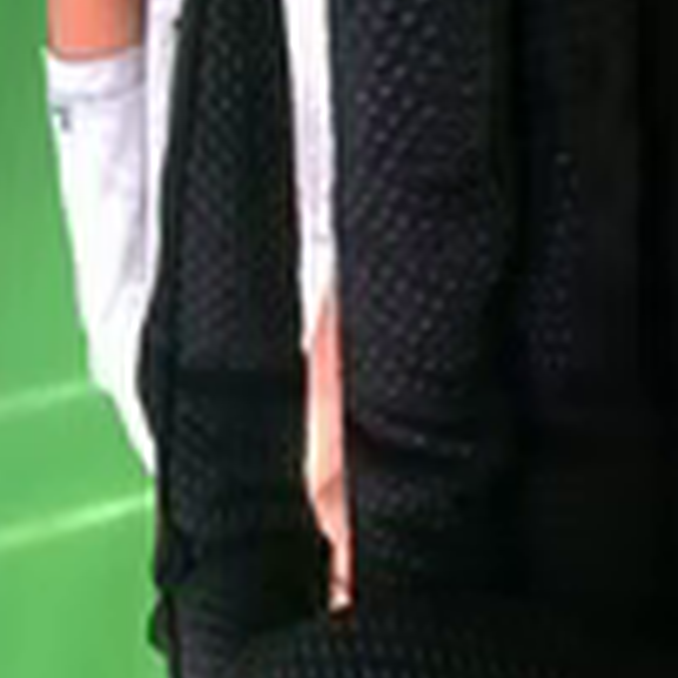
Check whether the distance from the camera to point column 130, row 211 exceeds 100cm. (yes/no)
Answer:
no
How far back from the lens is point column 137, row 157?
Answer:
71.2cm
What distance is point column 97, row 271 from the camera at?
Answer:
74.7cm
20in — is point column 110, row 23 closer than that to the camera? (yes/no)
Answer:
no
